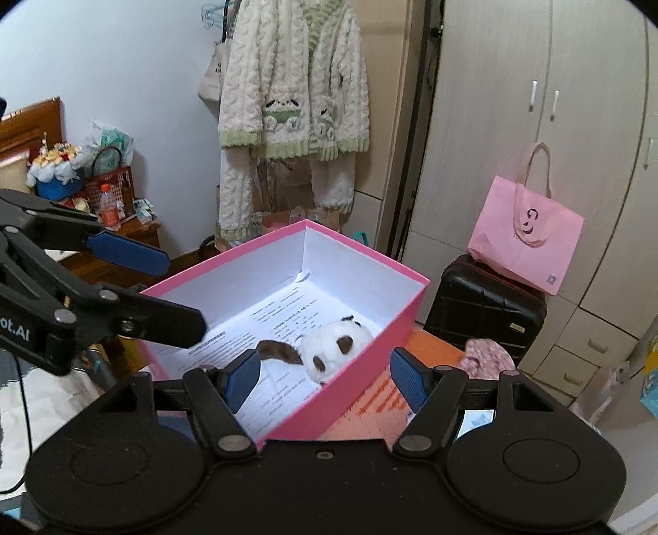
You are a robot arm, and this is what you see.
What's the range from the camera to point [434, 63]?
962 millimeters
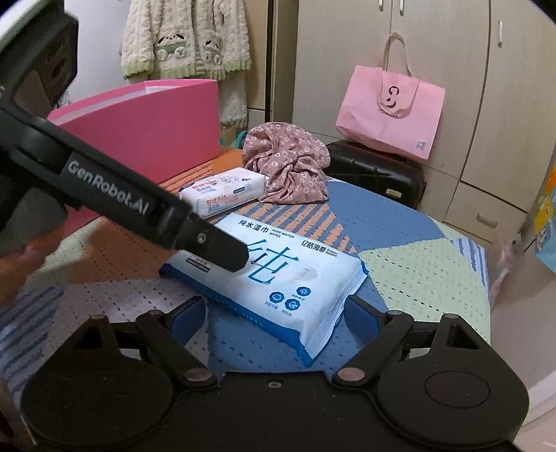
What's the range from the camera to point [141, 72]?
720 millimeters
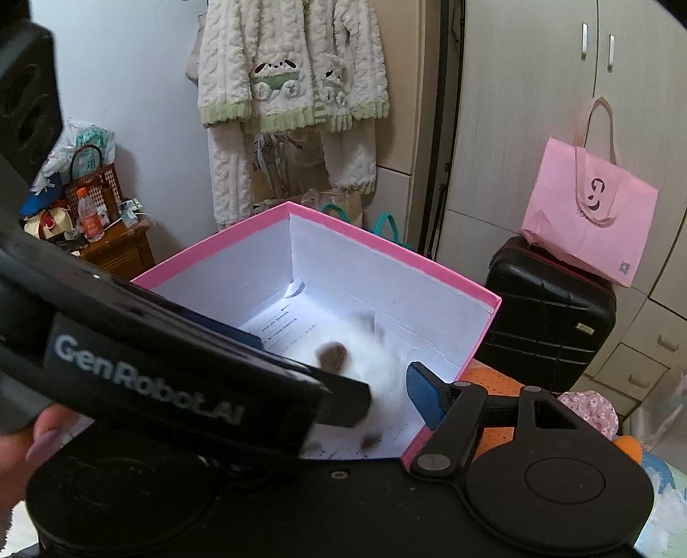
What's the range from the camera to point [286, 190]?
1368 millimeters
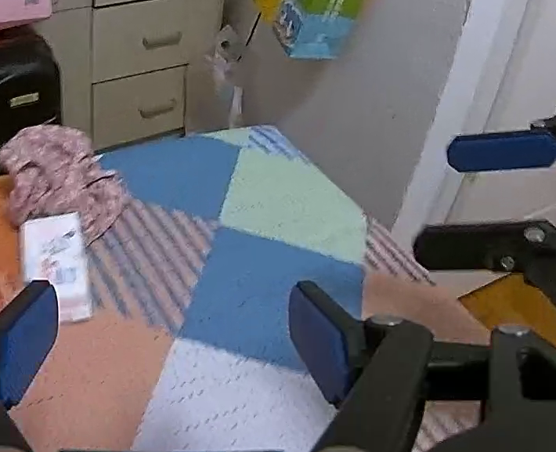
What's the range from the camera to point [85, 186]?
434 millimeters
